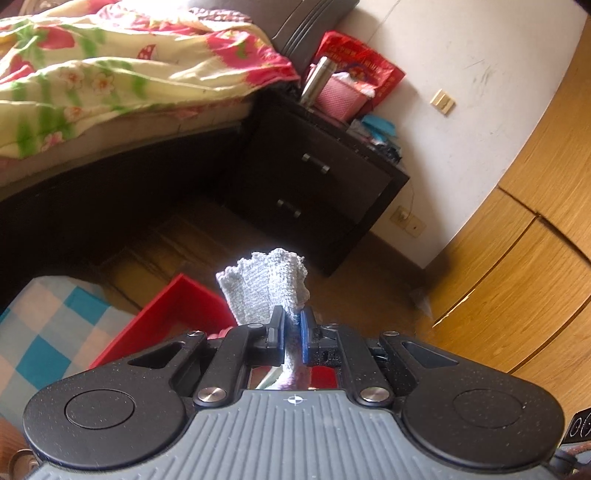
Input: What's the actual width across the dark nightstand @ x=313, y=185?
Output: approximately 48.9 cm
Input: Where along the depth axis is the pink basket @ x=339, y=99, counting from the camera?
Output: approximately 85.9 cm
